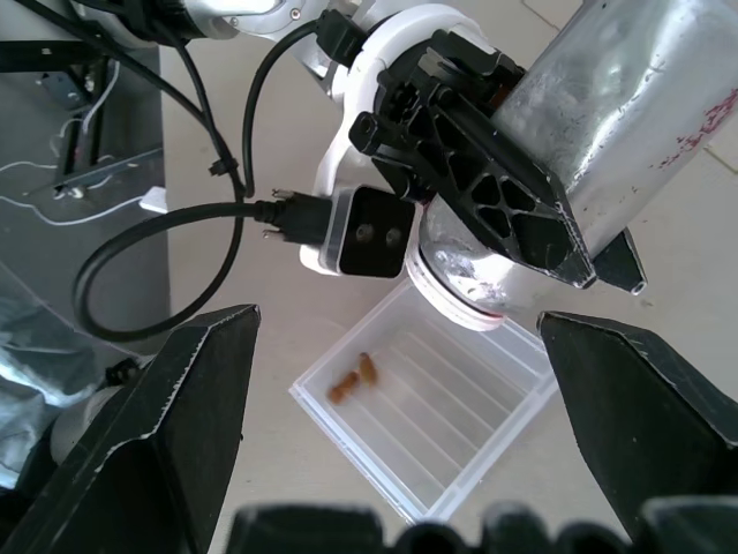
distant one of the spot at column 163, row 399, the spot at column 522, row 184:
The spot at column 522, row 184
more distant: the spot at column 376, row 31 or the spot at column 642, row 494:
The spot at column 376, row 31
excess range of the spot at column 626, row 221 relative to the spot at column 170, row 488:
64 mm
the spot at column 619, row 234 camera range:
137 mm
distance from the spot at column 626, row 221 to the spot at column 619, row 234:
13 mm
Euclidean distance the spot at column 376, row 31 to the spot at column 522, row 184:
96 mm
